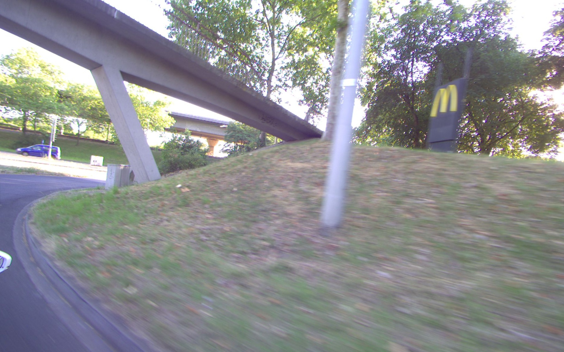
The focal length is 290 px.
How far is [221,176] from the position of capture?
989 cm

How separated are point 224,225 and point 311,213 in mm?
1824

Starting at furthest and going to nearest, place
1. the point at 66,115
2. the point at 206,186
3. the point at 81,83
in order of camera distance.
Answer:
the point at 81,83 → the point at 66,115 → the point at 206,186

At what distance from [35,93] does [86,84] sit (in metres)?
16.0

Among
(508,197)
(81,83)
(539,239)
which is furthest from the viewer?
(81,83)

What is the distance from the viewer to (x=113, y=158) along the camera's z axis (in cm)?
6128

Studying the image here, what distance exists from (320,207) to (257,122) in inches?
401

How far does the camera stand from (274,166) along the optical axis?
31.4ft

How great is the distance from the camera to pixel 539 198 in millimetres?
5428

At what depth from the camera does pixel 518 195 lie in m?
5.57

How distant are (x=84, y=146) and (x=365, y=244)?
250 feet

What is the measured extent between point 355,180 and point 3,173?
2052 centimetres

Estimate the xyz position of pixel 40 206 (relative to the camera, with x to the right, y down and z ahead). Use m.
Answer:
(-6.35, 0.58, 7.57)

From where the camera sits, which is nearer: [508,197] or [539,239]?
[539,239]

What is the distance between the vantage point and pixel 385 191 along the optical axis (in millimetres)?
6392

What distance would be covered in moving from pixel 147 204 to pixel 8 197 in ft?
18.7

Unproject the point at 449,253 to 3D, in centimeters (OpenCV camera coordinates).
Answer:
(247, 99, 431)

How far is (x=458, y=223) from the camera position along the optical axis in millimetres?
5003

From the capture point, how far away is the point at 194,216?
686 cm

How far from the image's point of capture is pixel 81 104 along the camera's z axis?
5893 centimetres

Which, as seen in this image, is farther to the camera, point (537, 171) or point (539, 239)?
point (537, 171)

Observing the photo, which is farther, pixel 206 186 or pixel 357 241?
pixel 206 186

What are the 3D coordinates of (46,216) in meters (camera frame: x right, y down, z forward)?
(-5.18, 0.69, 6.36)
